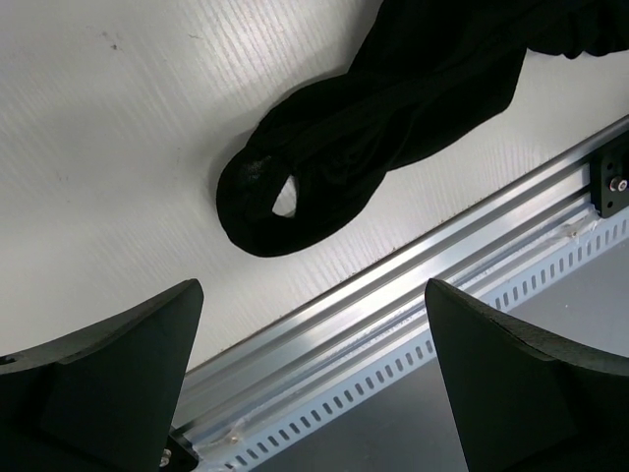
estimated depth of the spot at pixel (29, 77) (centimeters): 18.7
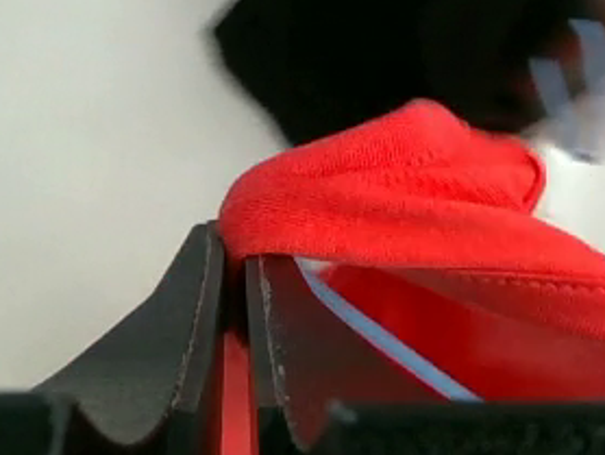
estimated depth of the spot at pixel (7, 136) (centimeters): 61.6
